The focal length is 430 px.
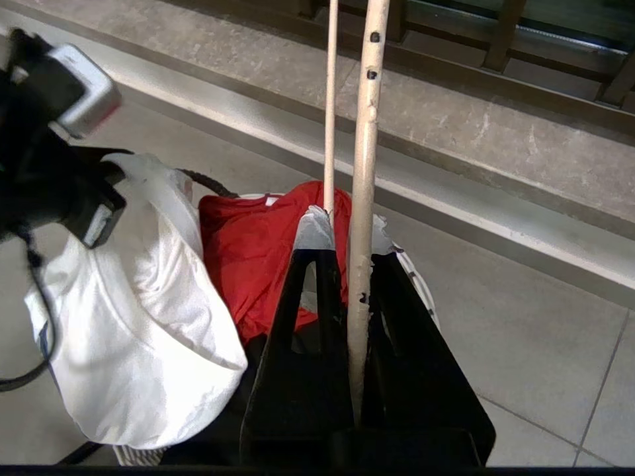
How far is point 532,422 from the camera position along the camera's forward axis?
26.35 inches

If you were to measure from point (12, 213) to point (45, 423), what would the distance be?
0.727 meters

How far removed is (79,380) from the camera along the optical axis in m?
0.350

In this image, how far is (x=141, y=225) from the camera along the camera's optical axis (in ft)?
1.259

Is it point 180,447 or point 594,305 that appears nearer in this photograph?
point 180,447

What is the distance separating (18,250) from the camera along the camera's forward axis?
0.933m

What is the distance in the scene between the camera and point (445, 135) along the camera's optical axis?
55.4 cm

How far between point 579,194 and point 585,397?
0.355 m

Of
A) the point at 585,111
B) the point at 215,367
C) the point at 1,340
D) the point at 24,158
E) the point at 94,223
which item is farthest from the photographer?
the point at 1,340

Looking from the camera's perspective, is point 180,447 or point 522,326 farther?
point 522,326

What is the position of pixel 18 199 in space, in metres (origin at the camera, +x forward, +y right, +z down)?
(0.248, -0.177, -0.023)

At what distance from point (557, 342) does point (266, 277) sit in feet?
1.767

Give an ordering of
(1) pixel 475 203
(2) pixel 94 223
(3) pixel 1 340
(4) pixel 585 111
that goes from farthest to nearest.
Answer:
(3) pixel 1 340 > (1) pixel 475 203 > (4) pixel 585 111 > (2) pixel 94 223

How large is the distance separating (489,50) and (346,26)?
0.191 metres

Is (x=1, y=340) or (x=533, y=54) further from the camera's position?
(x=1, y=340)

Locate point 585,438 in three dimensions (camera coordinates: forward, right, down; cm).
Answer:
(64.6, 39.7, 29.8)

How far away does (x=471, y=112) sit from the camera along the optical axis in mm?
553

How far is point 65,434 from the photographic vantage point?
0.771 meters

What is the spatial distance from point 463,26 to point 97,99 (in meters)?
0.458

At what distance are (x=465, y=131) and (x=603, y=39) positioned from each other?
0.168 meters

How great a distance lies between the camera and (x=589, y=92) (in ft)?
1.604

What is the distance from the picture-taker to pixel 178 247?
0.389m

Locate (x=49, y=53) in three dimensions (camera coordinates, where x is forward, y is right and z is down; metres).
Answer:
(0.226, -0.144, -0.099)
